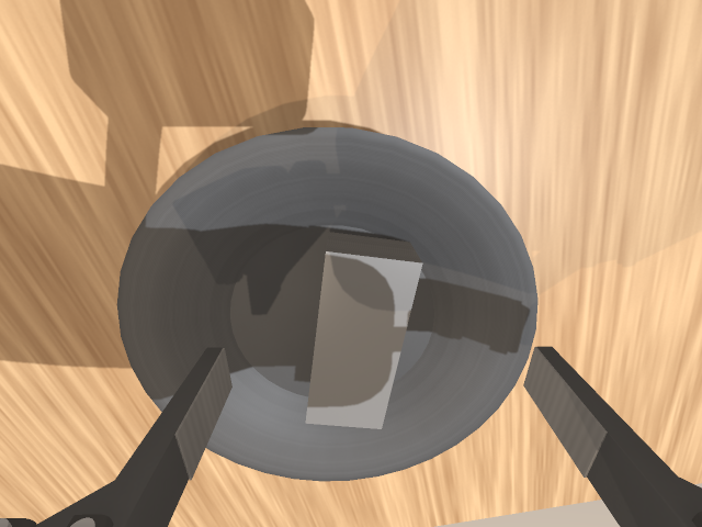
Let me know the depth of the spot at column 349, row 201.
Around 11.1 cm
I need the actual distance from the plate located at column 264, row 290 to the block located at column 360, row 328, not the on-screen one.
Around 4.4 cm
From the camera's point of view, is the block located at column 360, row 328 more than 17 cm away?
No
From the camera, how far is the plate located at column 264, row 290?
Around 13.0 cm
